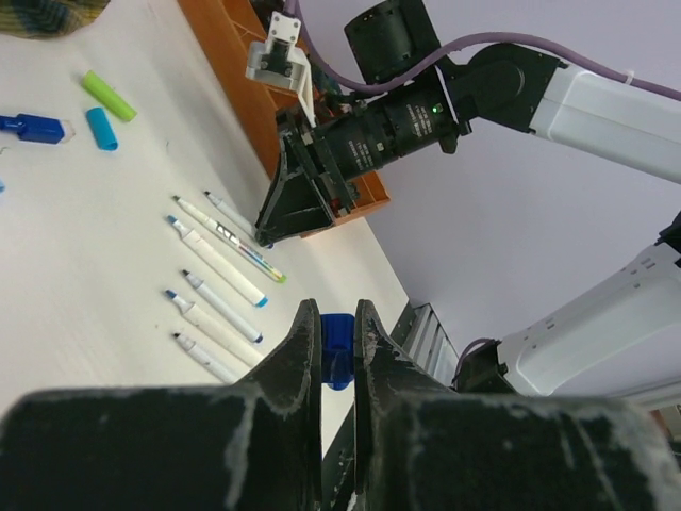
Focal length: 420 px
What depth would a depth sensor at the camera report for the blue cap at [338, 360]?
0.127 m.
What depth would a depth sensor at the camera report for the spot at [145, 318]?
0.272 m.
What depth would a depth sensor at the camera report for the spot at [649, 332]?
0.378 m.
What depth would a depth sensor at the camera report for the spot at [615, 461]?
0.031 m.
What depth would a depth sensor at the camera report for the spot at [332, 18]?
0.705 m.
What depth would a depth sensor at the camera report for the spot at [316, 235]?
0.532 m.
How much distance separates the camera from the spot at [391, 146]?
0.360 m.
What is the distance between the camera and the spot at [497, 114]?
0.328 m.
